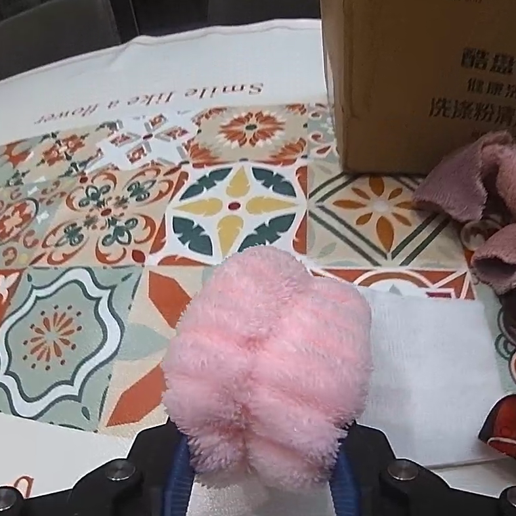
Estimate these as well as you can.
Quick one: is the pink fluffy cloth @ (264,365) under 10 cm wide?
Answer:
yes
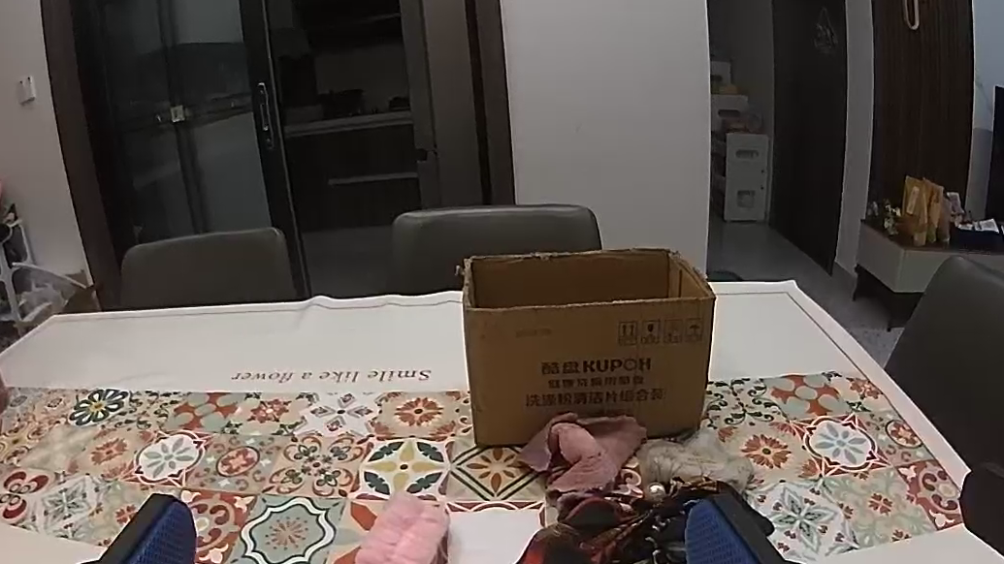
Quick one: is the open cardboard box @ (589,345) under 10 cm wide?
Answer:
no
